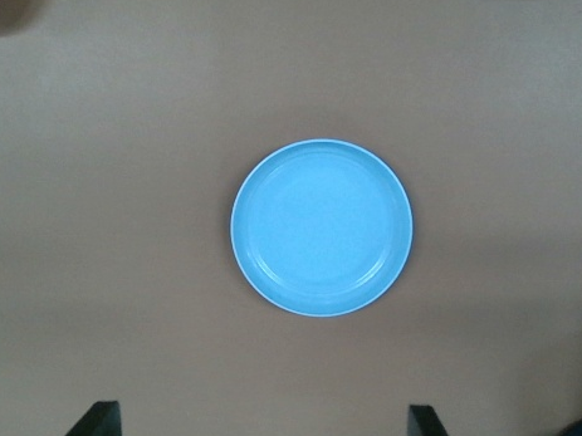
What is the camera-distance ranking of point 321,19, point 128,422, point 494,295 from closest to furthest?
point 321,19 → point 494,295 → point 128,422

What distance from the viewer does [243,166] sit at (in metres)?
0.545

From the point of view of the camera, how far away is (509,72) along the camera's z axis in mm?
519

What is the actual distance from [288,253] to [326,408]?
20.6 cm

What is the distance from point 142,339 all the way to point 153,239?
127 millimetres

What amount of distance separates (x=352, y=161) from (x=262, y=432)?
35.5cm

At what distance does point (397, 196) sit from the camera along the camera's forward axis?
52.8 cm

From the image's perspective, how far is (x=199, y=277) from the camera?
0.569 m

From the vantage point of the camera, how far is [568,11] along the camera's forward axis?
0.507 metres

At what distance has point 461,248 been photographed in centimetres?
55.3

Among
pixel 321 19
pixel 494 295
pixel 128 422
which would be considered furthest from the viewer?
pixel 128 422

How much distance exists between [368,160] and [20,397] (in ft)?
1.699

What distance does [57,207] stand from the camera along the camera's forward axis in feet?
1.838

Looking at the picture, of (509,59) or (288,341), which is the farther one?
(288,341)

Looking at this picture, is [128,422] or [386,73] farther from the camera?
[128,422]

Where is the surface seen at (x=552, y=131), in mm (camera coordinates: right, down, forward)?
(286, -95, 528)

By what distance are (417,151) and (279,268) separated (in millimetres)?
202

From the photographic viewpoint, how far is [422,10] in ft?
1.680

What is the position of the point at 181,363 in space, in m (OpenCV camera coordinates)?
(-0.134, 0.178, 0.588)

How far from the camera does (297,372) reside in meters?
0.585

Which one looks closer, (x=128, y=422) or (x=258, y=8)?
(x=258, y=8)

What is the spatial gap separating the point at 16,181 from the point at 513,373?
626mm

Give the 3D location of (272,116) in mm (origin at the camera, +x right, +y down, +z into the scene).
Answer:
(-20, -110, 535)
